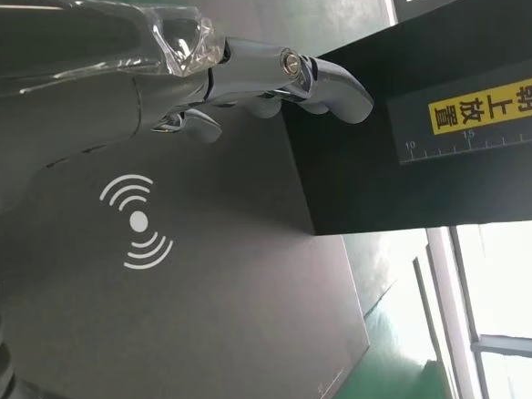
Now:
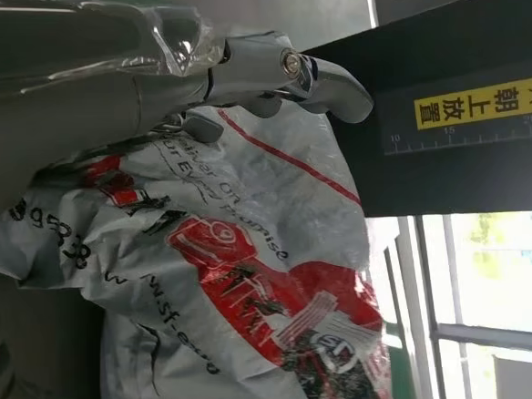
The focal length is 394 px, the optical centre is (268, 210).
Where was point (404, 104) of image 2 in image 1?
[418, 109]
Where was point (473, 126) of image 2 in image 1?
[494, 127]
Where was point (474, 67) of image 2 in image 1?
[491, 64]
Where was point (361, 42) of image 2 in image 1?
[368, 46]
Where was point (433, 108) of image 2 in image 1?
[449, 111]
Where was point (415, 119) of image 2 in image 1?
[431, 124]
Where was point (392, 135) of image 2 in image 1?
[406, 142]
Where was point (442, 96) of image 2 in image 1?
[458, 97]
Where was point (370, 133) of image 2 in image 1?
[383, 141]
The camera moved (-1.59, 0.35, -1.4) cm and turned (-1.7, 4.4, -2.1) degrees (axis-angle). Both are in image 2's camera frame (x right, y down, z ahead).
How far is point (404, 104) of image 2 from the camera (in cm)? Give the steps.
Same point in image 1: (418, 109)
Lens distortion: small
With the camera's turn undone = (418, 109) rotated by (1.7, -4.4, 2.1) degrees = (389, 104)
Disparity in x = 389 - 404 = -15 px
Pixels from centre = 389 - 268 = 121 px
Depth = (focal length · move right - pixels from centre · move ahead) / disparity = (394 · (-1.59) - 121 · (-1.4)) / (-15) = (-626.46 - (-169.4)) / (-15) = -457.06 / (-15) = 30.5 cm
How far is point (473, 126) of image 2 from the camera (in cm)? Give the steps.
Same point in image 1: (494, 127)
Lens distortion: small
With the camera's turn undone = (494, 127) rotated by (1.7, -4.4, 2.1) degrees = (460, 126)
Disparity in x = 460 - 473 = -13 px
Pixels from centre = 460 - 268 = 192 px
Depth = (focal length · move right - pixels from centre · move ahead) / disparity = (394 · (-1.59) - 192 · (-1.4)) / (-13) = (-626.46 - (-268.8)) / (-13) = -357.66 / (-13) = 27.5 cm
